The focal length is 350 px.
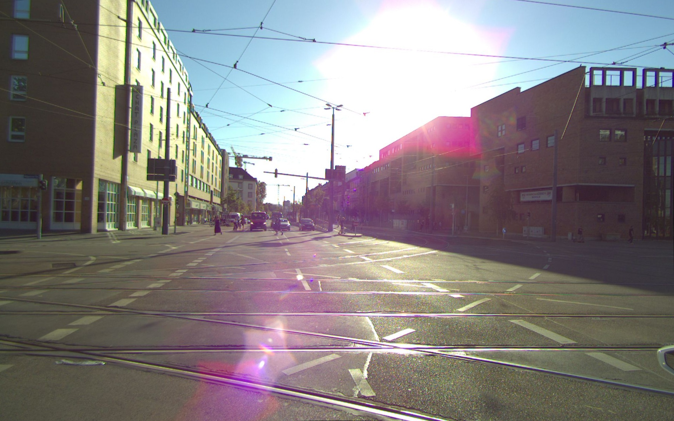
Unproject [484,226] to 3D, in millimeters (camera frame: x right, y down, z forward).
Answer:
(23899, 2064, 56995)

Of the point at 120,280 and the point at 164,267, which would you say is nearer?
the point at 120,280

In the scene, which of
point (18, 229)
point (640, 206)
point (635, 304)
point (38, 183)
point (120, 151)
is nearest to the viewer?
point (635, 304)

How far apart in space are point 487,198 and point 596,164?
1274cm

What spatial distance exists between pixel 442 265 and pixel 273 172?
2593 cm

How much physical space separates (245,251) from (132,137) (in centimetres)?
2206

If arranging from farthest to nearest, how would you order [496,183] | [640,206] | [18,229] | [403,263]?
[496,183], [640,206], [18,229], [403,263]

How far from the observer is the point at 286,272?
9754mm

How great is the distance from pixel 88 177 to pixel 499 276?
88.5 feet

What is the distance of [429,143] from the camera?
6926cm

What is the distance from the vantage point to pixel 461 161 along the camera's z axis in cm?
6691

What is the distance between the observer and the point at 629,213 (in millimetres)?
41714

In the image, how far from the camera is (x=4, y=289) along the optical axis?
695cm

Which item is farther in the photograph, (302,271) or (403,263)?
(403,263)

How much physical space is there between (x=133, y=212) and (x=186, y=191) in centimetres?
2262

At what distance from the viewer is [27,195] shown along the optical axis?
2422cm

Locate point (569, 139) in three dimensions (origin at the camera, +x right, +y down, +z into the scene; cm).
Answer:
(2833, -877, 4262)

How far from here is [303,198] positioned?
6960 cm

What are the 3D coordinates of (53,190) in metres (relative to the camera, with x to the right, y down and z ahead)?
(-20.45, -1.53, 24.76)

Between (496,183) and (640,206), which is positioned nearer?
(640,206)

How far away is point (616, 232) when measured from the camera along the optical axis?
40.2 m

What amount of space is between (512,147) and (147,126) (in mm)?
48392

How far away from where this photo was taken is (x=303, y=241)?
2275 cm
